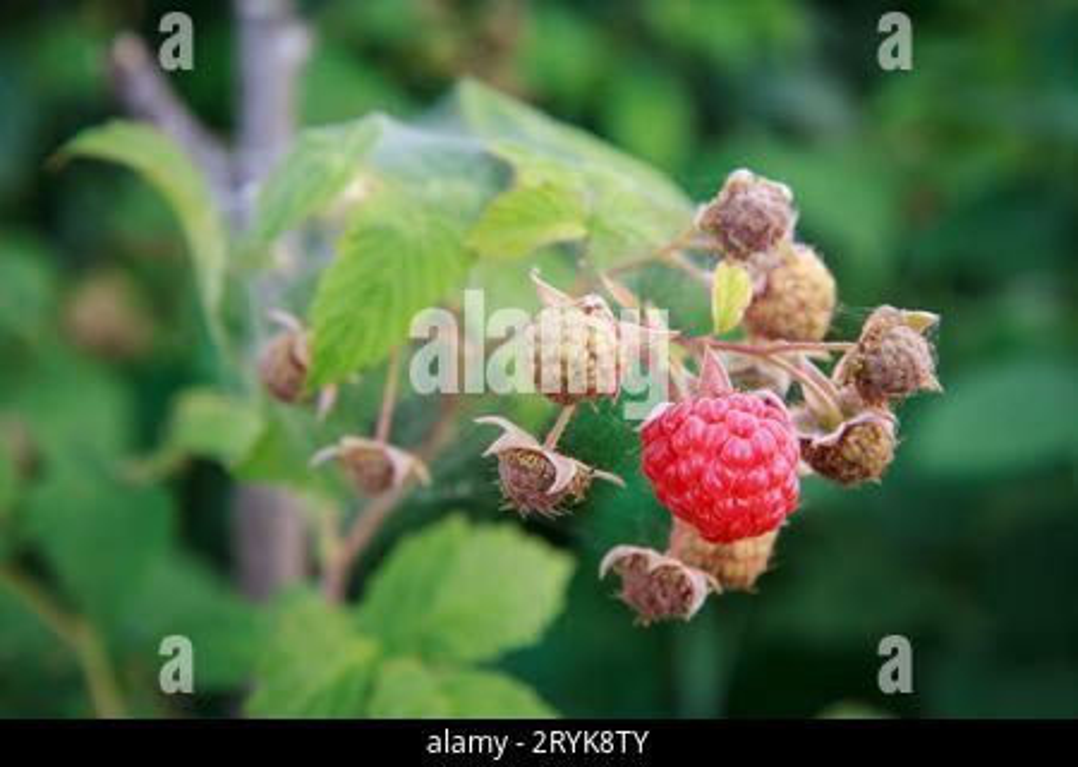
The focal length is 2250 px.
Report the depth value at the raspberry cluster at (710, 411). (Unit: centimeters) 25.7 cm.
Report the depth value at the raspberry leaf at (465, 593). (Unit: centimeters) 33.7 cm.
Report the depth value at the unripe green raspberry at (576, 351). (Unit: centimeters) 25.0 cm.
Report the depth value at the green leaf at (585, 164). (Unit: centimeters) 30.5 cm.
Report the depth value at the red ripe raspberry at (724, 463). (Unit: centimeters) 25.1 cm.
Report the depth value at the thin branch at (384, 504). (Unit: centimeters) 32.7 cm.
